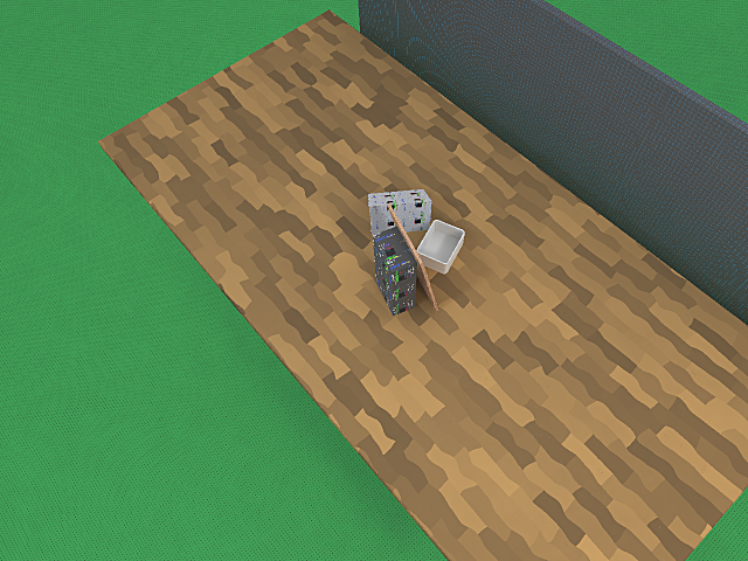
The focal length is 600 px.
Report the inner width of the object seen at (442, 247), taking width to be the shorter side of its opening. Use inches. 2.4
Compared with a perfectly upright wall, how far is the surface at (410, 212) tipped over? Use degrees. 0
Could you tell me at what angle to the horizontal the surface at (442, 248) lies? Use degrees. 0
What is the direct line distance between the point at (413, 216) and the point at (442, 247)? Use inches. 3.3
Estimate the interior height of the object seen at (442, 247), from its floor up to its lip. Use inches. 1.3
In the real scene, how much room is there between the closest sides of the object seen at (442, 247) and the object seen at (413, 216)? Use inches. 0.3
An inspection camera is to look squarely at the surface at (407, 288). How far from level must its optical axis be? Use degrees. 0
